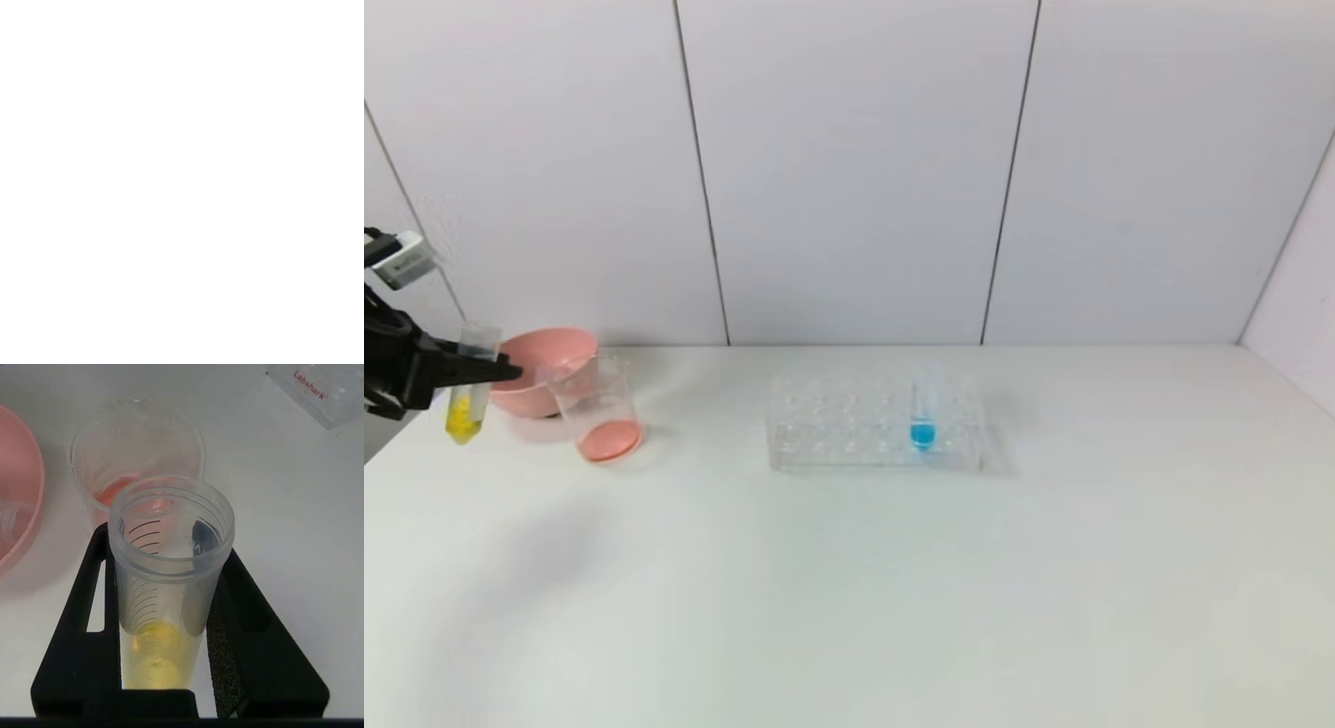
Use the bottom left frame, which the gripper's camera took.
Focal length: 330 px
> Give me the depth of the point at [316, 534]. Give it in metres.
0.312 metres
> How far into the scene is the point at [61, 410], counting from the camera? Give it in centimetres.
30.5 centimetres
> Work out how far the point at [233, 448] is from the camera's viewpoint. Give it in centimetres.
32.3 centimetres
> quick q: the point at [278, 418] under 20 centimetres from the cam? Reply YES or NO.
NO
